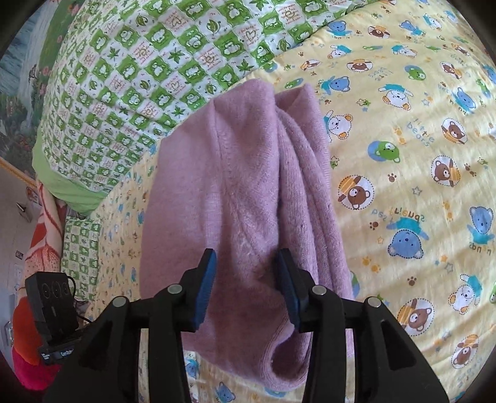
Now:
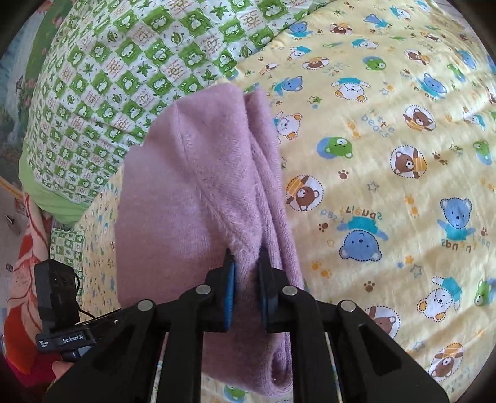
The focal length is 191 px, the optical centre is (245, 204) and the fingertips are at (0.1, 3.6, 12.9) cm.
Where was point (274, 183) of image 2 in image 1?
[322, 179]
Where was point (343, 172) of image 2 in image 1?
[391, 175]
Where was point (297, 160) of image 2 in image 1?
[349, 159]
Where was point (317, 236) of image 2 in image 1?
[368, 233]
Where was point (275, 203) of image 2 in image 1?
[322, 198]
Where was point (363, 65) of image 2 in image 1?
[405, 74]
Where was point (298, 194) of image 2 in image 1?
[350, 192]
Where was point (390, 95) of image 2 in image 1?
[430, 105]
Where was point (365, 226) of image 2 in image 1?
[411, 226]
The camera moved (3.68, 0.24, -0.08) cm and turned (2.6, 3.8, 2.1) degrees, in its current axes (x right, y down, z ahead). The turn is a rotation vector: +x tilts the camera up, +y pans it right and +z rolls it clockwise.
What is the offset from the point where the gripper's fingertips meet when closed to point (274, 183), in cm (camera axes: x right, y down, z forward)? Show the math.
Match in image 1: (322, 179)
Lens distortion: too large to triangulate
Depth by eye ≈ 14.7 cm
Right of the camera = (x - centre x) · depth / focal length = (274 - 245) · 14.7 / 191 = 2.2 cm
Down from the camera = (y - centre y) · depth / focal length = (183 - 204) · 14.7 / 191 = -1.6 cm
From the fingertips = (right, down, depth) - fingertips = (2.2, -1.6, 14.7) - (0.1, 3.6, 12.9) = (2.1, -5.2, 1.8) cm
Between the fingers? no
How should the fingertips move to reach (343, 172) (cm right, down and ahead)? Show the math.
Match in image 1: (391, 175)
Lens distortion: too large to triangulate
Depth by eye ≈ 13.3 cm
Right of the camera ≈ 7.5 cm
Down from the camera ≈ -2.5 cm
From the fingertips = (right, down, depth) - fingertips = (7.5, -2.5, 13.3) - (0.1, 3.6, 12.9) = (7.4, -6.1, 0.4) cm
Between the fingers? no
